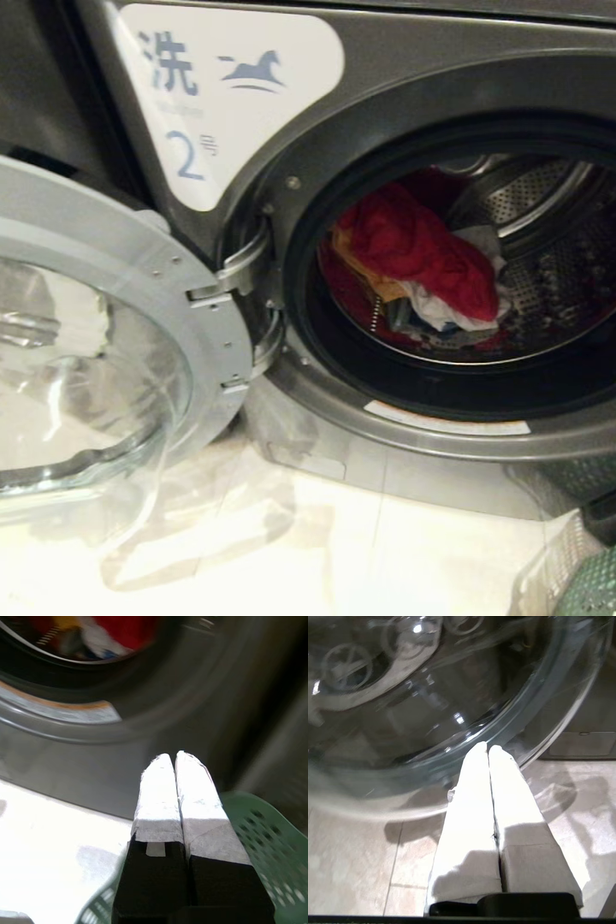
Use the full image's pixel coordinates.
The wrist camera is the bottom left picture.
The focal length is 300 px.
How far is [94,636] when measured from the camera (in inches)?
25.38

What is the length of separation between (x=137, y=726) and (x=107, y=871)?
1.261 ft

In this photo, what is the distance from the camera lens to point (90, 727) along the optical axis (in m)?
0.54

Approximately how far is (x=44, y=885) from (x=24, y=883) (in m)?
0.04

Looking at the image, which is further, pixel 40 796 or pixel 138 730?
pixel 40 796

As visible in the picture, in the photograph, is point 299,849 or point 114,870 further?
point 114,870

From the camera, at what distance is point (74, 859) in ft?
2.34

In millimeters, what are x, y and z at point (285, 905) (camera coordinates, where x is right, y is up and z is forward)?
(252, -259, 572)

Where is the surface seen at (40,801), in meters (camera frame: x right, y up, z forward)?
(-0.291, -0.082, 0.760)

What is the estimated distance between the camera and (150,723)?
49.7 centimetres

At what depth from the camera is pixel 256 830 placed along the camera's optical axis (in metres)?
0.56

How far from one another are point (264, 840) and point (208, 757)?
19.4cm

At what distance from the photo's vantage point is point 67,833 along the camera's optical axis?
29.07 inches

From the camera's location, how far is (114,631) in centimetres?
64.7

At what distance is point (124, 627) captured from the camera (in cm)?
64.7

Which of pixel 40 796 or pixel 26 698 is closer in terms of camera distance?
pixel 26 698

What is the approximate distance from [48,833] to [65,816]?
59 millimetres
